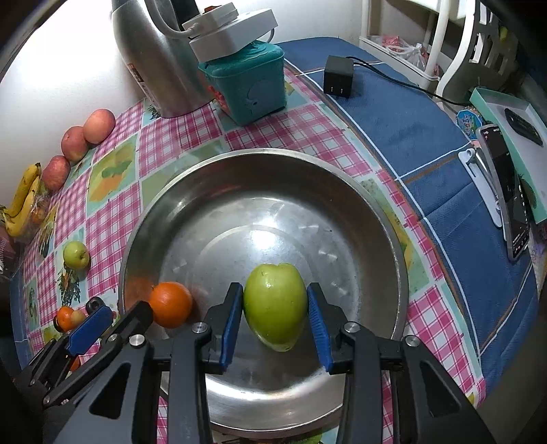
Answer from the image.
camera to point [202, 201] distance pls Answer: 7.3 inches
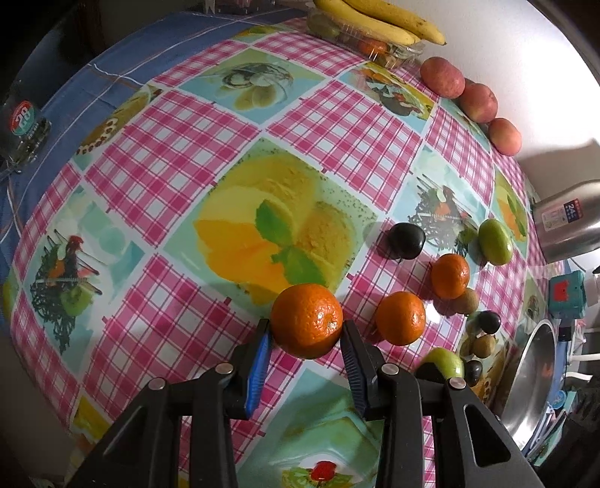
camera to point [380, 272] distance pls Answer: 6.4 inches
